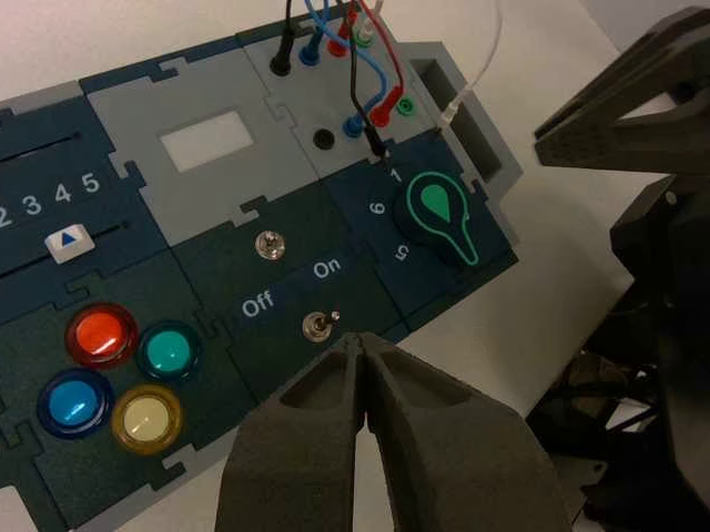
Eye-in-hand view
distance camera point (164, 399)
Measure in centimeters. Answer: 22.9 centimeters
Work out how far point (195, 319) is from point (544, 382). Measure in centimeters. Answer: 28.7 centimeters
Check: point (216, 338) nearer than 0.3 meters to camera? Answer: Yep
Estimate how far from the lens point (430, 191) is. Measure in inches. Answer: 11.6 inches
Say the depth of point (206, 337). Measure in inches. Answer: 9.7 inches
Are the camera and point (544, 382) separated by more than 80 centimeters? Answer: Nope
